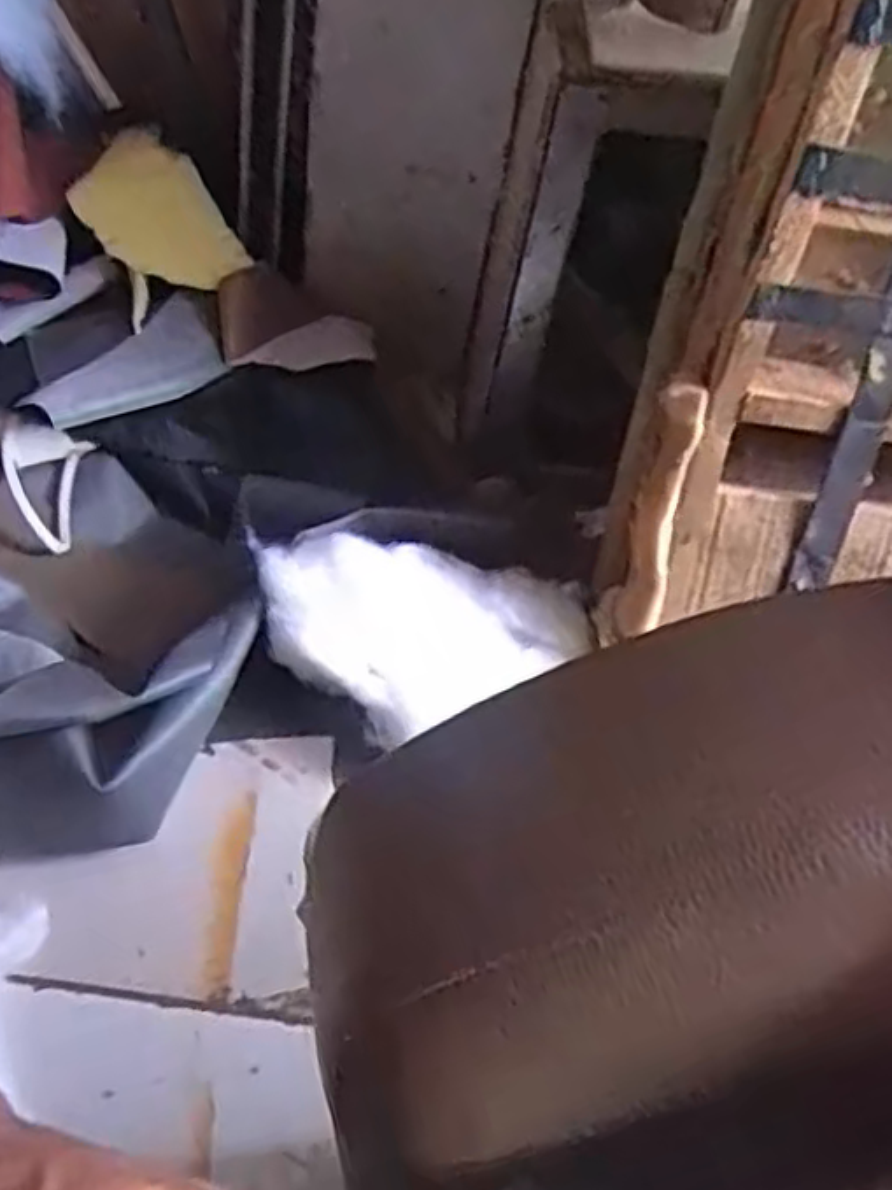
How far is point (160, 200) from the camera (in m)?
0.913
